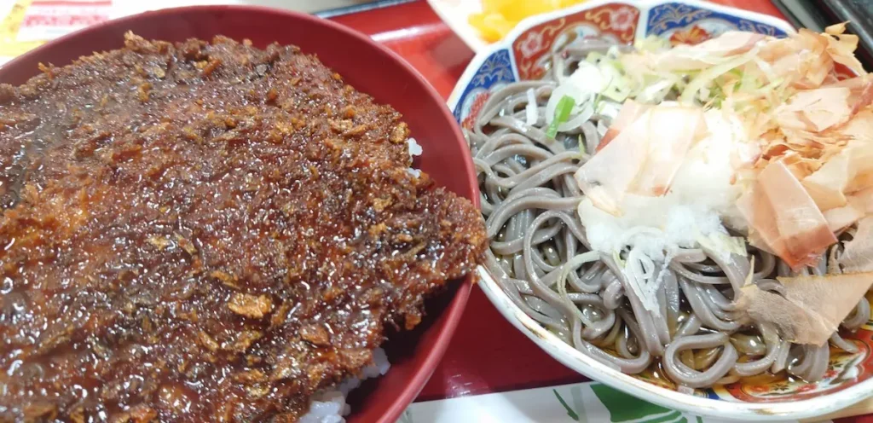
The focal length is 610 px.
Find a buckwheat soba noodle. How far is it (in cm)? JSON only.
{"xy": [598, 281], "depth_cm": 19.9}
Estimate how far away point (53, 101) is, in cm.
16.3
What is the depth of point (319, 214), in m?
0.15
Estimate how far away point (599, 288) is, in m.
0.20
